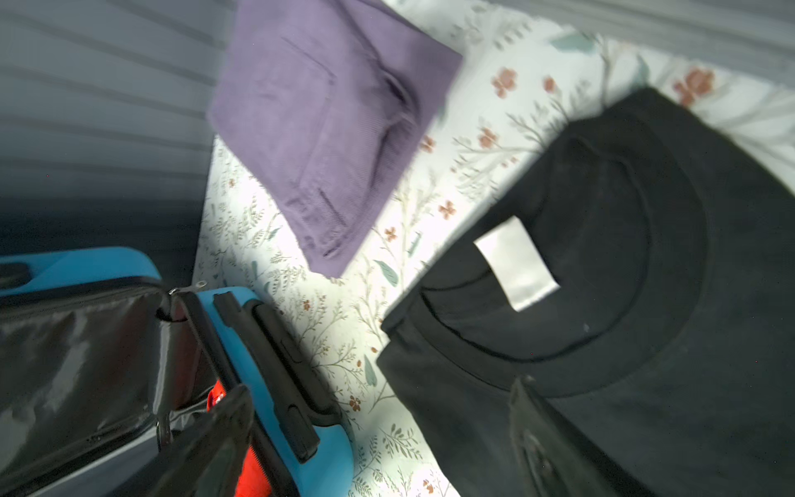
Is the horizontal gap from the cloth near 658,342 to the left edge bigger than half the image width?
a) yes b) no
a
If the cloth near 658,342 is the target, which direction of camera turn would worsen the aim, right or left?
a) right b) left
b
